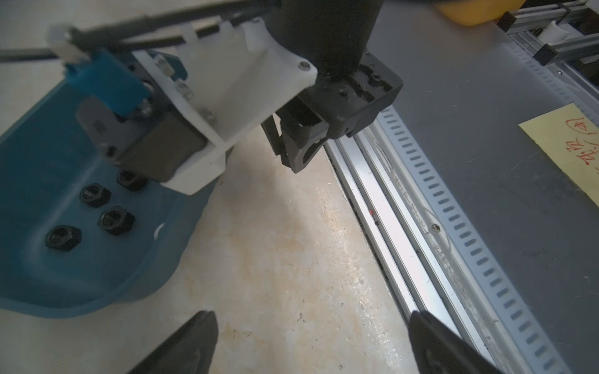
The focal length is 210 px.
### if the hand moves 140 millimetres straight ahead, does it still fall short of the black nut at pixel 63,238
no

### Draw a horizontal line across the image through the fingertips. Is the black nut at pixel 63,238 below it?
no

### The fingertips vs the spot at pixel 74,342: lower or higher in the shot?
higher

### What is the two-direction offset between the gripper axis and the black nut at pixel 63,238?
left: 230 millimetres, down: 32 millimetres

